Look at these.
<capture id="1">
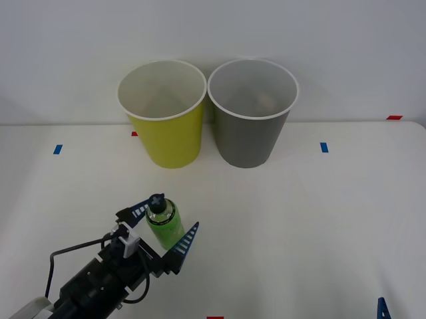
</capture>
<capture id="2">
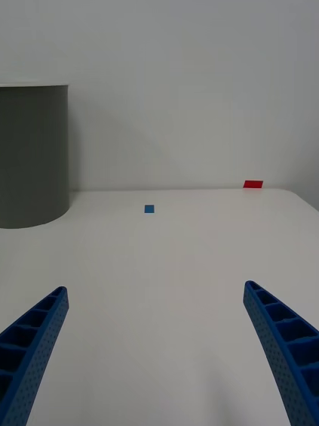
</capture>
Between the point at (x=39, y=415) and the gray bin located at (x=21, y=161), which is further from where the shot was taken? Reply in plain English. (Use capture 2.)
That's the gray bin located at (x=21, y=161).

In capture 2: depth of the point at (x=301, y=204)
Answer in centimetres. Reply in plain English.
Its depth is about 58.3 cm.

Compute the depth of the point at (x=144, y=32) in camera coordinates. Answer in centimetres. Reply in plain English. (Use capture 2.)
It's roughly 54.6 cm from the lens.

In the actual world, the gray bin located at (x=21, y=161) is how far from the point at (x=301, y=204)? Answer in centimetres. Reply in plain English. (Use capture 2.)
roughly 51.8 cm

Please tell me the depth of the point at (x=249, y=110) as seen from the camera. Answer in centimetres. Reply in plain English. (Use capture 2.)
Somewhere near 59.8 cm.

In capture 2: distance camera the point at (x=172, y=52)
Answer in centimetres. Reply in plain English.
It's about 55.8 cm away.

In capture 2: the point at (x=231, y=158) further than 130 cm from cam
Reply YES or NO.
NO

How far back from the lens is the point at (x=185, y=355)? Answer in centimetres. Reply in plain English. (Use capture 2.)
28.1 cm from the camera.

